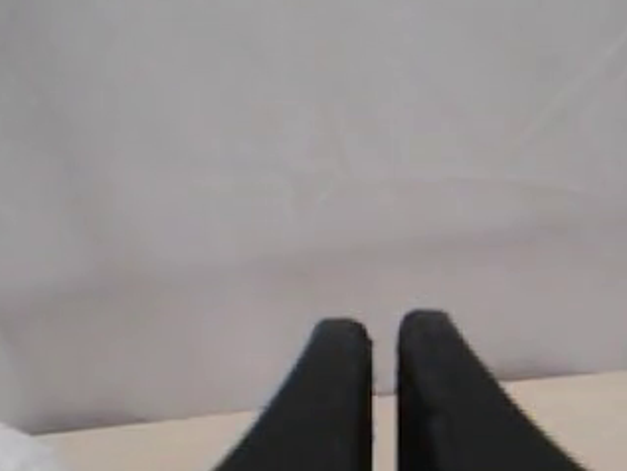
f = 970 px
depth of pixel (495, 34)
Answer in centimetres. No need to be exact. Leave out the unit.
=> 68
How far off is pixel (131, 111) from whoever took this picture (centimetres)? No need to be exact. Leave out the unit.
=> 73
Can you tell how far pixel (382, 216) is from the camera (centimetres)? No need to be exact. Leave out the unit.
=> 74
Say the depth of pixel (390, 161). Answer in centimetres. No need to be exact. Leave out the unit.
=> 72
